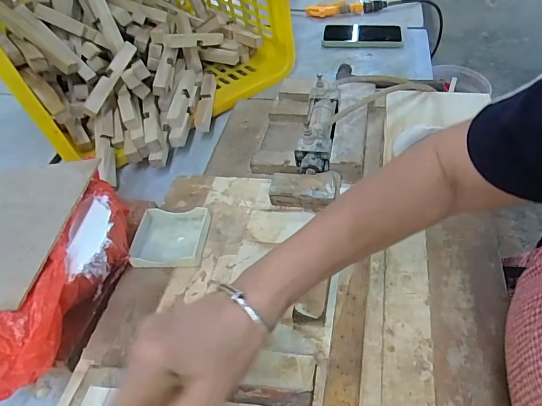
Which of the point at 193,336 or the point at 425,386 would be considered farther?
the point at 425,386

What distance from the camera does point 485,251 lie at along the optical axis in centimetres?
42.3

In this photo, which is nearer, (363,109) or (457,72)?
(363,109)

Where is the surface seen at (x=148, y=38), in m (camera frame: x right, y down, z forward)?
(-0.190, -0.264, 0.655)

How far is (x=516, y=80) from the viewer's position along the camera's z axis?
5.531 ft

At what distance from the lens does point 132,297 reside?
0.433 meters

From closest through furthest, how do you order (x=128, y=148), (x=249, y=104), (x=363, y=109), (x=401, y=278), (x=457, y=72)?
(x=401, y=278)
(x=363, y=109)
(x=128, y=148)
(x=249, y=104)
(x=457, y=72)

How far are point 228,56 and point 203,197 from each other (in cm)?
34.9

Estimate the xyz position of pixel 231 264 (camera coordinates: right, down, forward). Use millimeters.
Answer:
(-40, 67, 440)

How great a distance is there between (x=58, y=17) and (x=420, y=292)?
648mm

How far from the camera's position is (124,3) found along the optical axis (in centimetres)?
69.6

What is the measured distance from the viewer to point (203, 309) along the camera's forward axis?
257 millimetres

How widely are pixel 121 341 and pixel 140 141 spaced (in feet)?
0.966

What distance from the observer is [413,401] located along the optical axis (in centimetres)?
32.1

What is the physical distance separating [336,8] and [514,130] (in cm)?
76.9

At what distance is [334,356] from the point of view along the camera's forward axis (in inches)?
13.33

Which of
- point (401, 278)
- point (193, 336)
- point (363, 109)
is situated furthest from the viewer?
point (363, 109)

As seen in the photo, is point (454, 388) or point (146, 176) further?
point (146, 176)

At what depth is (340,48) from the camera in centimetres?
78.4

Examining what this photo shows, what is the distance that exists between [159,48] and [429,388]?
2.014ft

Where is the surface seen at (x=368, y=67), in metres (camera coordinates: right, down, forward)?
(0.190, -0.262, 0.726)

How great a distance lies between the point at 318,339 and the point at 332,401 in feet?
0.198

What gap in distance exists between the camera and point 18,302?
0.363 m
